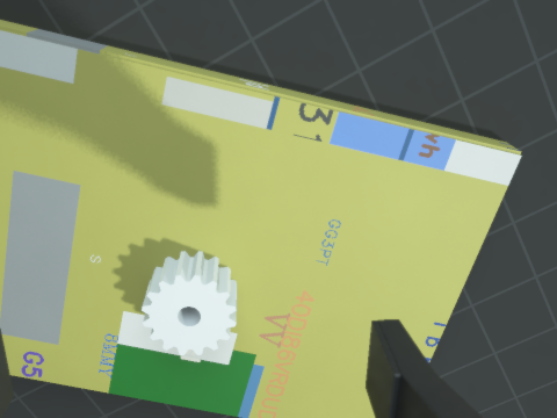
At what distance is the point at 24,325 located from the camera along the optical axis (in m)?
0.20

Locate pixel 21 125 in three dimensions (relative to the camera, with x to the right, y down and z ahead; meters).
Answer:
(-0.079, -0.026, 0.170)

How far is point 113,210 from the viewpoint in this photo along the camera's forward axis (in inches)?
7.18

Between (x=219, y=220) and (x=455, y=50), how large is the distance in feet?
0.30

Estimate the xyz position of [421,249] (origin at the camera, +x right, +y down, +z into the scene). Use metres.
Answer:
(0.048, 0.014, 0.195)

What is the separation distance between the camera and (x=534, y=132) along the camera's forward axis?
19.4cm

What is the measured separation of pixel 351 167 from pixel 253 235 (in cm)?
3.9

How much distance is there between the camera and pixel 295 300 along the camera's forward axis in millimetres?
200

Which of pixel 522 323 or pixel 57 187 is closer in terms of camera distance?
pixel 57 187

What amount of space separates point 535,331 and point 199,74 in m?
0.16

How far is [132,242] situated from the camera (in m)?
0.19

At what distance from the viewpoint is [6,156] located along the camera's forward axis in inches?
6.82

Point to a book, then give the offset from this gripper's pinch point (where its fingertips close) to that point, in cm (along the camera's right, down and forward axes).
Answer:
[173,174], offset (-1.3, -4.5, 5.0)

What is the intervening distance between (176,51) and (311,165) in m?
0.06

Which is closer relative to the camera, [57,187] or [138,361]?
[57,187]

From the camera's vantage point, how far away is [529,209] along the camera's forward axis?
0.673 feet

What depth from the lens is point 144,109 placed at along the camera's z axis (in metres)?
0.17

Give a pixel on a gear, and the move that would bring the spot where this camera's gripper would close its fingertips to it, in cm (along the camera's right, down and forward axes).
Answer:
(197, 292), offset (-0.5, -0.8, 4.8)
